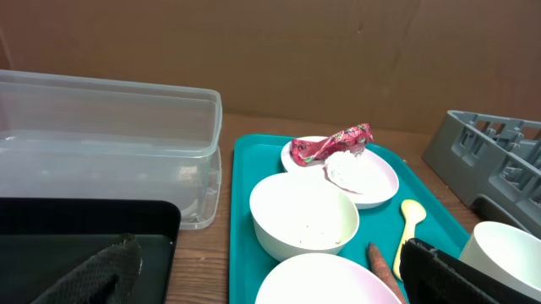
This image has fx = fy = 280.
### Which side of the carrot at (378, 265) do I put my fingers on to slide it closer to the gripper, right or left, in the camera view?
right

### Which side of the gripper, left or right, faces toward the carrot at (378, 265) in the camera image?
right

